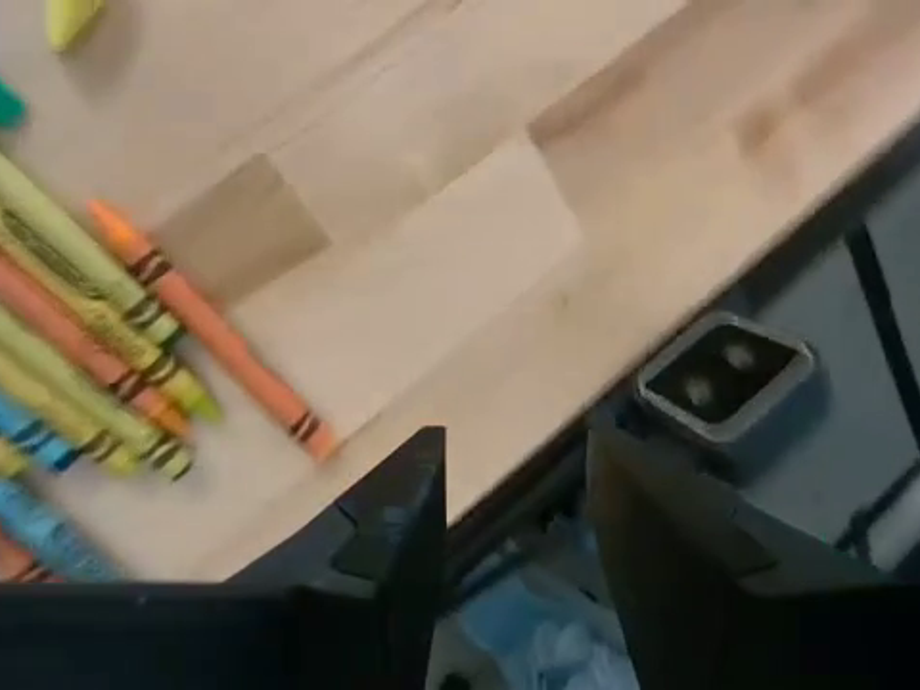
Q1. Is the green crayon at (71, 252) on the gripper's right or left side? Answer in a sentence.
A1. The side of the gripper that the green crayon at (71, 252) is on is the left.

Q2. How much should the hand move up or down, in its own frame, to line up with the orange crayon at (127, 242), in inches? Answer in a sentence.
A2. The TCP, moving up or down in gripper coordinates to center on the orange crayon at (127, 242), needs to go 1.1 inches up.

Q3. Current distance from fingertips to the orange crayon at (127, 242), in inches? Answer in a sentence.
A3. The distance separating the orange crayon at (127, 242) from the fingertips is 4.6 inches.

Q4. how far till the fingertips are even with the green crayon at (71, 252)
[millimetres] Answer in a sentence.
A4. Moving straight along its axis, the tool tip reaches the level of the green crayon at (71, 252) after 55 millimetres.

